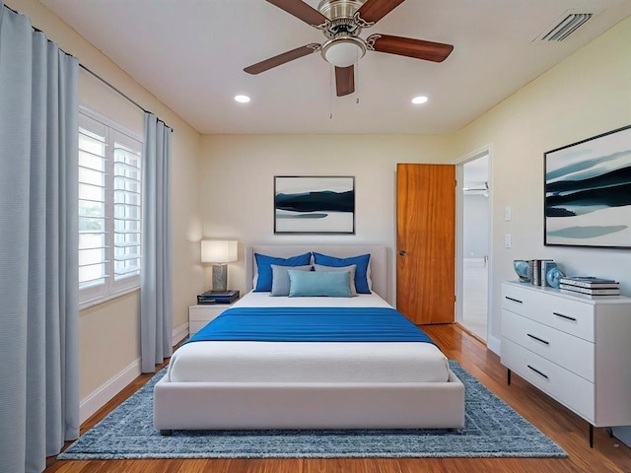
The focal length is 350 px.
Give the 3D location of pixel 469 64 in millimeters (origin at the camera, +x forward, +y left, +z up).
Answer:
(2648, -1182, 1318)

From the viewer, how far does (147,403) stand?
8.18 feet

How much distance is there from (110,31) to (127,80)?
2.18 ft

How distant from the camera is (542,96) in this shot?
113 inches

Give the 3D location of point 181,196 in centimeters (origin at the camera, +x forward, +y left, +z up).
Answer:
(398, 154, 46)

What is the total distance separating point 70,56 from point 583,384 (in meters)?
3.63

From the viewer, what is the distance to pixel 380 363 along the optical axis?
2.09 m

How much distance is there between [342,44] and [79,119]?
1778mm

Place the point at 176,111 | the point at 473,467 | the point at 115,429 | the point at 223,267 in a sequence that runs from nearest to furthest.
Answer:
the point at 473,467 < the point at 115,429 < the point at 176,111 < the point at 223,267

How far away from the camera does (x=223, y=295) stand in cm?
418

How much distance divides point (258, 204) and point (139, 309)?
2.03 metres

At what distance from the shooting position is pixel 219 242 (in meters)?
4.30

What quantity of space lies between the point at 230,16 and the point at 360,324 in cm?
220

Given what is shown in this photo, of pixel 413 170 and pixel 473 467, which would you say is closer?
pixel 473 467

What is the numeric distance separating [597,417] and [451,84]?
2.61m

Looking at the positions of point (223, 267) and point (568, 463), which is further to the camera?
point (223, 267)

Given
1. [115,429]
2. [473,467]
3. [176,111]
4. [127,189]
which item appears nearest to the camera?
[473,467]

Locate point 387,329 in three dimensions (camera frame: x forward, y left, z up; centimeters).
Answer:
(246, -51, -66)

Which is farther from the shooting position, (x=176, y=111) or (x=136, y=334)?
(x=176, y=111)

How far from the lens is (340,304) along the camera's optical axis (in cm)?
322

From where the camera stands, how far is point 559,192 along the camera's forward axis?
2.68 meters

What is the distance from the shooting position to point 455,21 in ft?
6.89

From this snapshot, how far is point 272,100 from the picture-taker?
3373 millimetres
